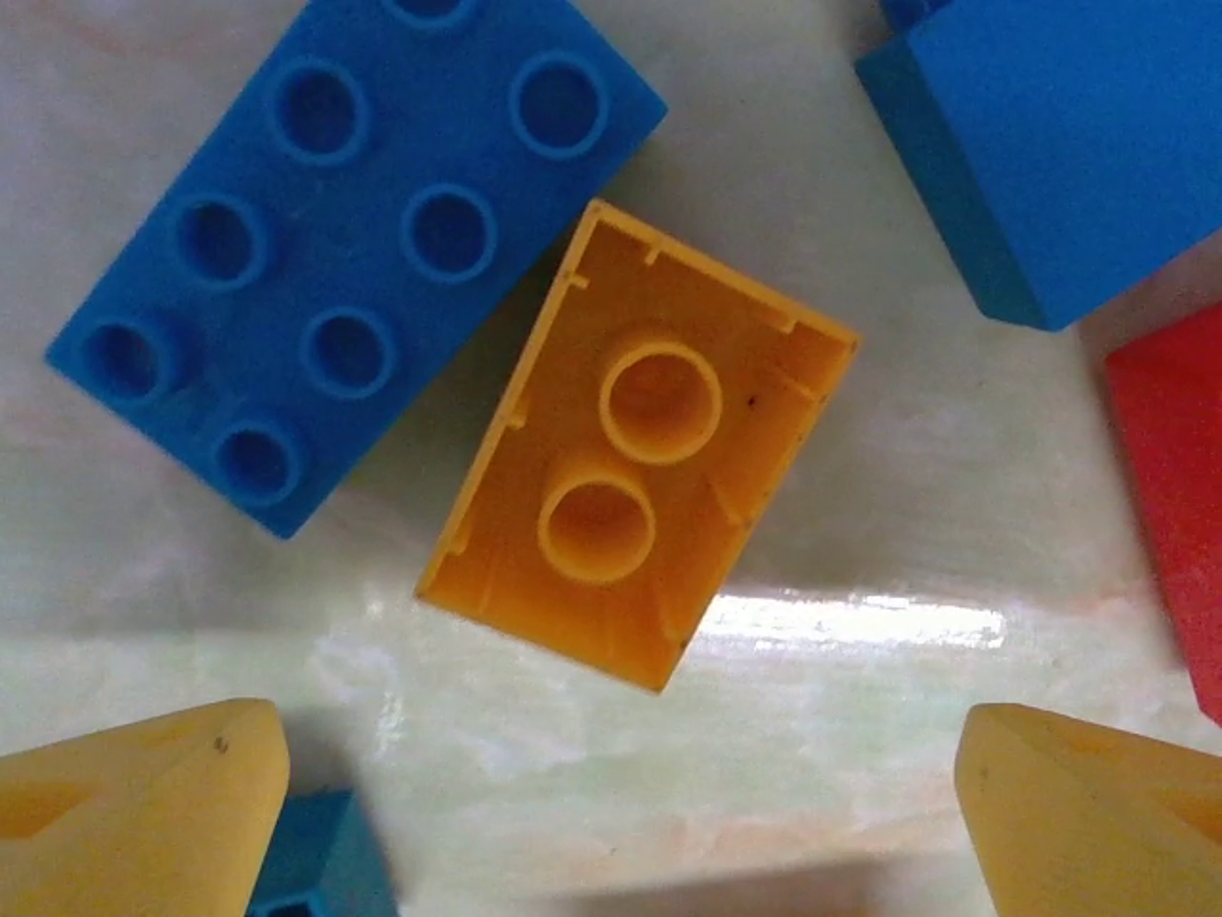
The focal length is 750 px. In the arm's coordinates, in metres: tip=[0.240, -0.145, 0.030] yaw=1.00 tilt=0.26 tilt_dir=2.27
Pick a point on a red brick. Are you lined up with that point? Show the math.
Red brick: pixel (1169, 497)
Where the gripper would land: (618, 686)
Gap right in the image ≈ 0.077 m
Gap up in the image ≈ 0.023 m
Image right, in the arm's axes = (cos(yaw), sin(yaw)) = (cos(1.00), sin(1.00)) = (0.540, 0.841)
Image up, in the arm's axes = (-sin(yaw), cos(yaw)) = (-0.841, 0.540)
Move = gap right × image right + gap up × image up = 0.077 × (0.540, 0.841) + 0.023 × (-0.841, 0.540) = (0.022, 0.077) m
Target = tip + move = (0.240, -0.145) + (0.022, 0.077) = (0.262, -0.068) m
Length of the move = √(0.022² + 0.077²) = 0.080 m
Lined up (within 0.02 m)? 0.080 ≥ 0.02, so no
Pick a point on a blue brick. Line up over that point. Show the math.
Blue brick: pixel (354, 249)
Where the gripper would land: (618, 686)
Gap right in the image ≈ -0.028 m
Gap up in the image ≈ 0.055 m
Image right, in the arm's axes = (cos(yaw), sin(yaw)) = (cos(1.00), sin(1.00)) = (0.540, 0.841)
Image up, in the arm's axes = (-sin(yaw), cos(yaw)) = (-0.841, 0.540)
Move = gap right × image right + gap up × image up = -0.028 × (0.540, 0.841) + 0.055 × (-0.841, 0.540) = (-0.061, 0.006) m
Target = tip + move = (0.240, -0.145) + (-0.061, 0.006) = (0.179, -0.139) m
Length of the move = √((-0.061)² + 0.006²) = 0.061 m
Lined up already (within 0.02 m)? 0.061 ≥ 0.02, so no
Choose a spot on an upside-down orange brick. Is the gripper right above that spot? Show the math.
Upside-down orange brick: pixel (636, 446)
Where the gripper would land: (618, 686)
Gap right in the image ≈ 0.001 m
Gap up in the image ≈ 0.033 m
Image right, in the arm's axes = (cos(yaw), sin(yaw)) = (cos(1.00), sin(1.00)) = (0.540, 0.841)
Image up, in the arm's axes = (-sin(yaw), cos(yaw)) = (-0.841, 0.540)
Move = gap right × image right + gap up × image up = 0.001 × (0.540, 0.841) + 0.033 × (-0.841, 0.540) = (-0.027, 0.019) m
Target = tip + move = (0.240, -0.145) + (-0.027, 0.019) = (0.213, -0.126) m
Length of the move = √((-0.027)² + 0.019²) = 0.033 m
Lined up (within 0.02 m)? 0.033 ≥ 0.02, so no
